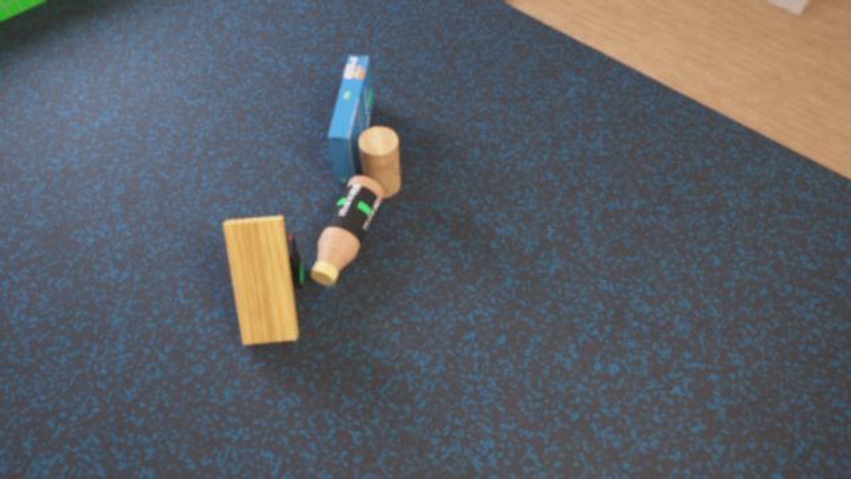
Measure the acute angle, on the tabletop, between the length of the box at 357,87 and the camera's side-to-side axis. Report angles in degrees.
about 85°
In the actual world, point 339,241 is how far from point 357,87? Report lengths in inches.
about 9.1 inches
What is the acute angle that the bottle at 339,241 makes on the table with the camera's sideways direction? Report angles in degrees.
about 72°
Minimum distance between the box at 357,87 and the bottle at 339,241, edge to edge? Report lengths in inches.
about 0.9 inches
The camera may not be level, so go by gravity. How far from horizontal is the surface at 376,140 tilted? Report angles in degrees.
about 0°
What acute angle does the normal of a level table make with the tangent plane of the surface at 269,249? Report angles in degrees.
about 40°
